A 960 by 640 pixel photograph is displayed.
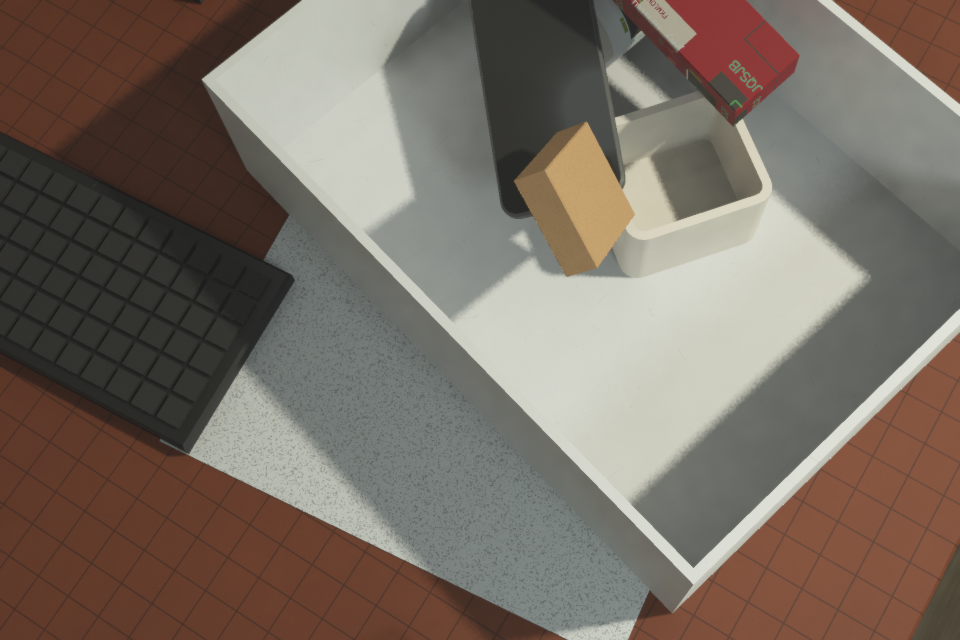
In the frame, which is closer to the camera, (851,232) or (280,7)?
(851,232)

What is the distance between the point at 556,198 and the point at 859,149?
0.242 m

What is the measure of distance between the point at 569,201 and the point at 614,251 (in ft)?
0.415

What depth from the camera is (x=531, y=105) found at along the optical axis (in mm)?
784

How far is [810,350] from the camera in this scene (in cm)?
79.7

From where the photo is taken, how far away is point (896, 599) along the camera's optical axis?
74.7 cm

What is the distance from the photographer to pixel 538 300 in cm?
81.8

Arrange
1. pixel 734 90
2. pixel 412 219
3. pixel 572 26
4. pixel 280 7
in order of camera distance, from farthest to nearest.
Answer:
pixel 280 7, pixel 412 219, pixel 572 26, pixel 734 90

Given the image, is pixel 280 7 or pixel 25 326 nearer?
pixel 25 326

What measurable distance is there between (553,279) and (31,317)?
0.335m

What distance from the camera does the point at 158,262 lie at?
82.4 cm

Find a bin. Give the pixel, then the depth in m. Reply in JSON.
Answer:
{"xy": [686, 181], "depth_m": 0.837}

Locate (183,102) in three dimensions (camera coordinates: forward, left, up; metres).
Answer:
(0.883, 0.205, 0.150)

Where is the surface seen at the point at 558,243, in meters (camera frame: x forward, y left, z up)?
(0.716, -0.044, 0.043)

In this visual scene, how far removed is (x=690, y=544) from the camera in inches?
29.94

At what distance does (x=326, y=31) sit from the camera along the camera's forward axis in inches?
31.40

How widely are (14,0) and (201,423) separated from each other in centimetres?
35.9

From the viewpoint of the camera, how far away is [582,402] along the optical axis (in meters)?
0.793
